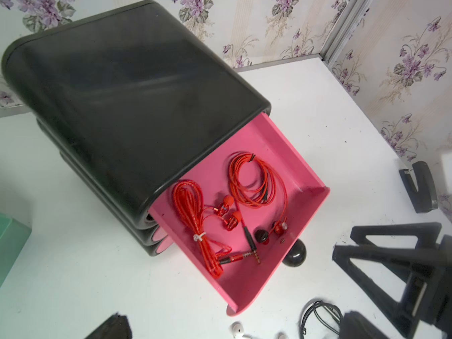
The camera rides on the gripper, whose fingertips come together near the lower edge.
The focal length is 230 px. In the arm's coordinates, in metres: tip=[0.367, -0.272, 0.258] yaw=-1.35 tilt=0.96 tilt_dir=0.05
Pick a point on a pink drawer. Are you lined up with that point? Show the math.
Pink drawer: pixel (301, 178)
Where the gripper would land if lowered straight down: (193, 320)
Offset right in the picture ≈ 0.110 m
Offset up in the picture ≈ 0.148 m
Picture right, in the arm's axes = (cos(yaw), sin(yaw)) = (cos(-1.35), sin(-1.35)) = (0.219, -0.976)
Picture up, in the arm's axes = (-sin(yaw), cos(yaw)) = (0.976, 0.219)
Move = offset right × picture right + offset up × picture up = 0.110 × (0.219, -0.976) + 0.148 × (0.976, 0.219) = (0.169, -0.075) m
Goal = tip + move = (0.367, -0.272) + (0.169, -0.075) = (0.536, -0.347) m
Distance to move = √(0.169² + (-0.075)²) = 0.185 m
Lined up (within 0.02 m)? 0.185 ≥ 0.02, so no
